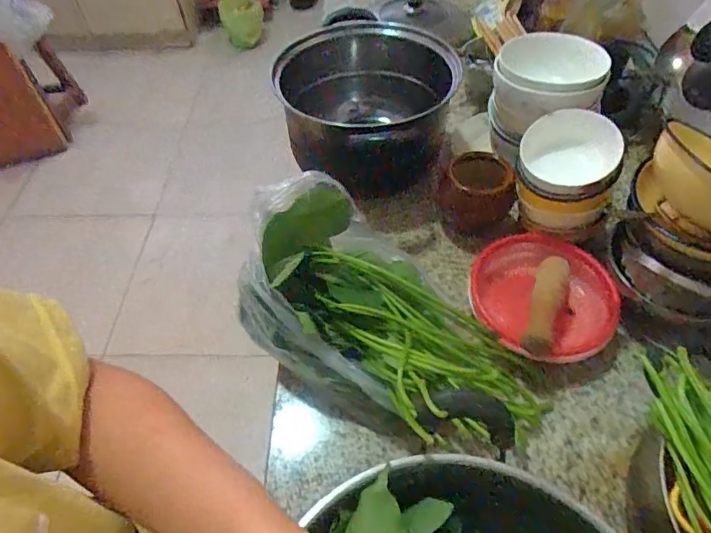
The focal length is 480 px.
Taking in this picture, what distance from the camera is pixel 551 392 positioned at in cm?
58.7

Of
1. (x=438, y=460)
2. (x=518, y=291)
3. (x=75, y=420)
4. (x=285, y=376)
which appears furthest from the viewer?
(x=518, y=291)

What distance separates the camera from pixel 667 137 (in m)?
0.536

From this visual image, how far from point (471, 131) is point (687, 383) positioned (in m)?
0.553

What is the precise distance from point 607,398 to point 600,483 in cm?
10.3

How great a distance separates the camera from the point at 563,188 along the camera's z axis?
2.047ft

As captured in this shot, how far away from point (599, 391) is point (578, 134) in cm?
32.4

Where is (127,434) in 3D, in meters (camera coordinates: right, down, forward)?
(-0.139, 0.102, 0.289)

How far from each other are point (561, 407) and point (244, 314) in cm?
39.6

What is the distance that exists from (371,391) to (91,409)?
0.956 ft

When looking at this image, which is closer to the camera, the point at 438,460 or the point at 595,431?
the point at 438,460

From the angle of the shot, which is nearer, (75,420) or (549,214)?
(75,420)

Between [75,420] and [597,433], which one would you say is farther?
[597,433]

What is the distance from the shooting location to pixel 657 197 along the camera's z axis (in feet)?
1.815

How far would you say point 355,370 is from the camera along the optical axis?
0.526 m

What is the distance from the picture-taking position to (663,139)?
539mm

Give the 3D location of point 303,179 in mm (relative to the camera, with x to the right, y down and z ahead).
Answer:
(-61, -103, 567)

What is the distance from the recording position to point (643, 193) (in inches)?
22.29

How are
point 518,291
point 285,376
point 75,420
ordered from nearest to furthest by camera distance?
point 75,420 < point 285,376 < point 518,291

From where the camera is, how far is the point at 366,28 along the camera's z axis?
0.825 metres

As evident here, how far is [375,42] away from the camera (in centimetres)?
83.7

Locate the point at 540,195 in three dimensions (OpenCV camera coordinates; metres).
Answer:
(0.247, -0.094, 0.647)

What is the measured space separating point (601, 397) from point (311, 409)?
0.349 meters
